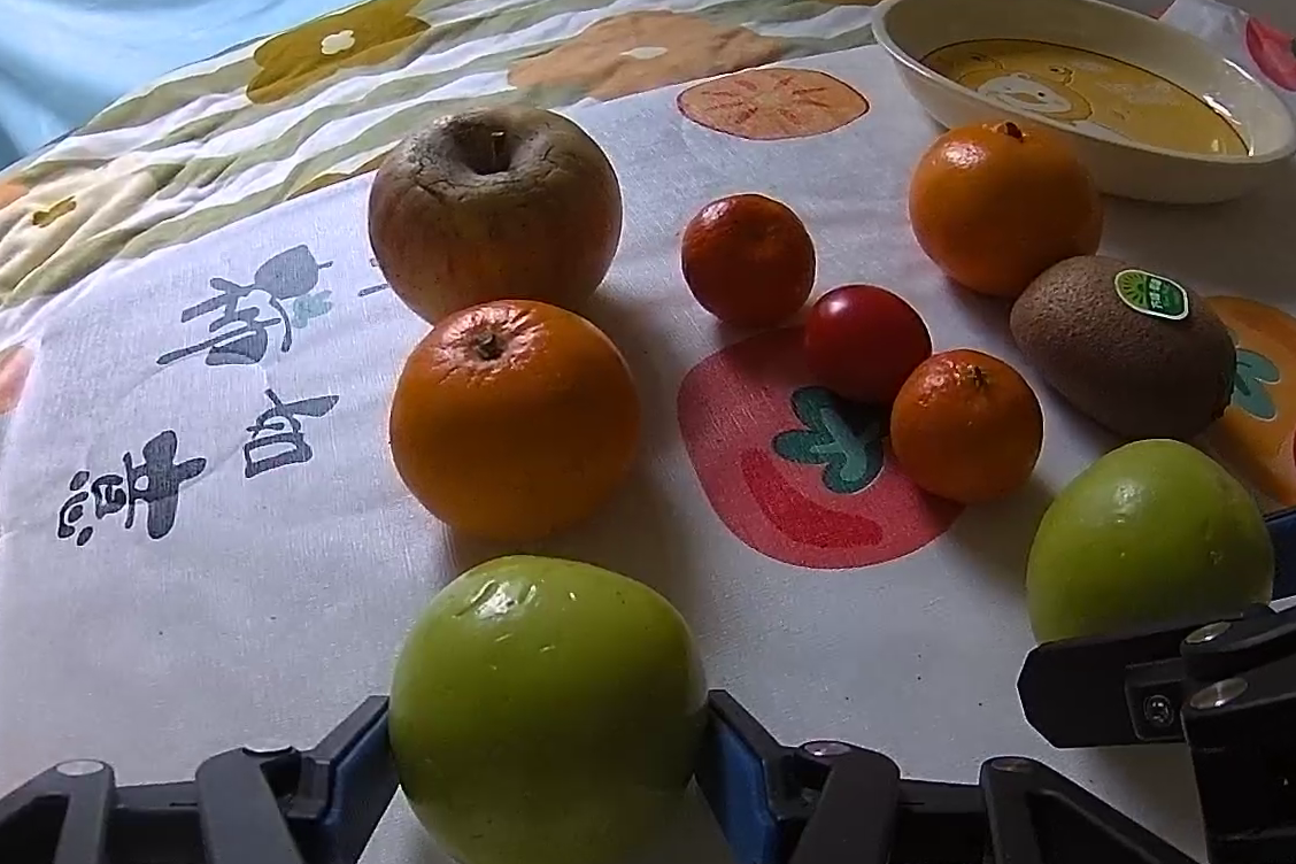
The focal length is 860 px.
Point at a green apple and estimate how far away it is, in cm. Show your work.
Location: (547, 685)
Edges: (391, 699), (698, 740)
Size in pixels = sqrt((698 - 391)**2 + (740 - 699)**2) = 310 px
Physical size ~ 4.8 cm
Distance = focal length * physical size / size in pixels = 860 * 4.8 / 310 = 13.3 cm
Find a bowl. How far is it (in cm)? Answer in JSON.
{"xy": [1159, 114], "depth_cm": 28.6}
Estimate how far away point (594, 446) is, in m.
0.187
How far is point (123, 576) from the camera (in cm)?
22.3
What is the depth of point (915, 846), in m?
0.092
